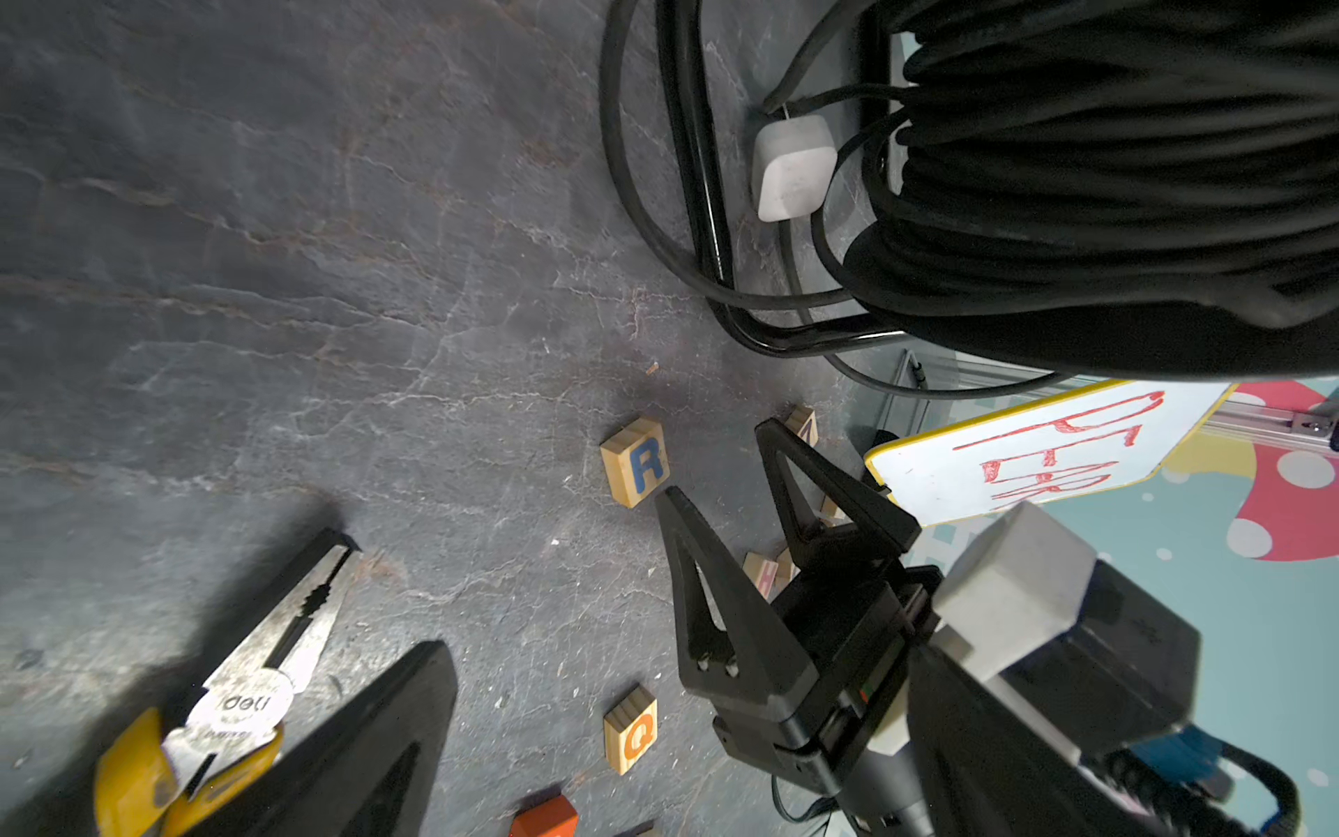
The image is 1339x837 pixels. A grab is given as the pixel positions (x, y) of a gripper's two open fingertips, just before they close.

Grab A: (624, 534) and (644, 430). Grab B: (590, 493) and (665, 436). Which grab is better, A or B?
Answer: B

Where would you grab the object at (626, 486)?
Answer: [[570, 516], [679, 409]]

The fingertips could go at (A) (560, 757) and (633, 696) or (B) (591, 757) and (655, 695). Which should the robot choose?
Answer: B

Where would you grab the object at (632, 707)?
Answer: [[581, 766], [663, 689]]

